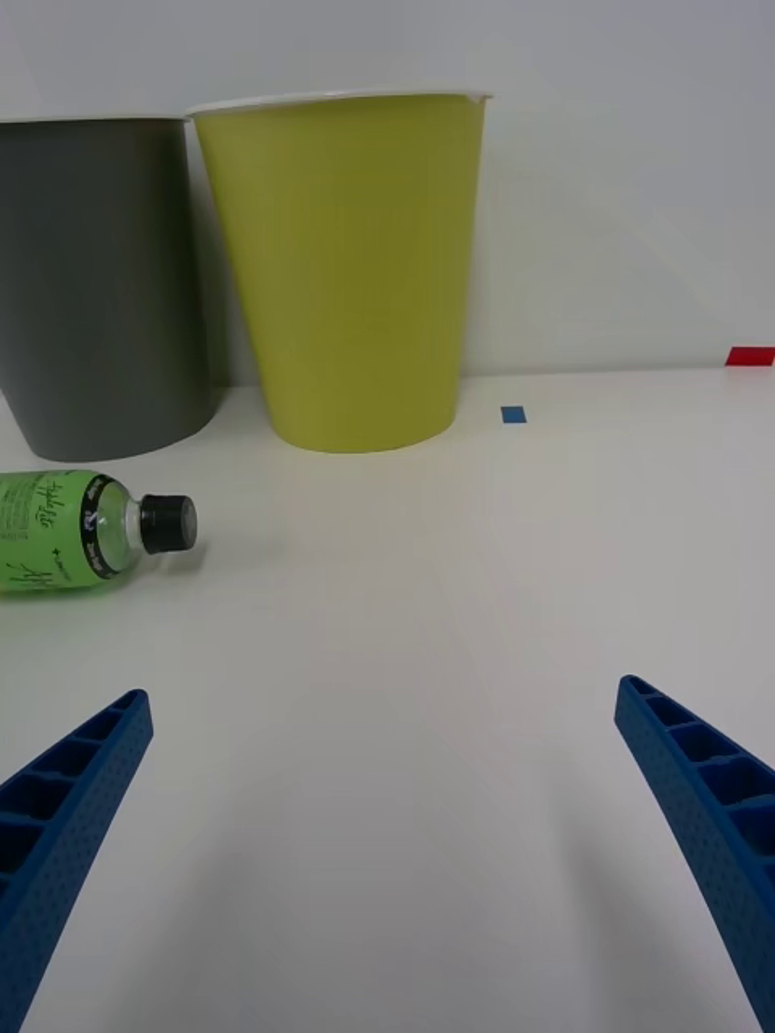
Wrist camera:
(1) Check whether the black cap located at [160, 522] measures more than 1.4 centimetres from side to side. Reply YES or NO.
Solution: YES
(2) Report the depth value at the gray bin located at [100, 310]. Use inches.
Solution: 17.2 inches
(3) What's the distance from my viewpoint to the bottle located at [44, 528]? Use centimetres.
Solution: 31.1 centimetres
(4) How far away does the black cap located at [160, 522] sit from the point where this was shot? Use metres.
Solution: 0.329 metres
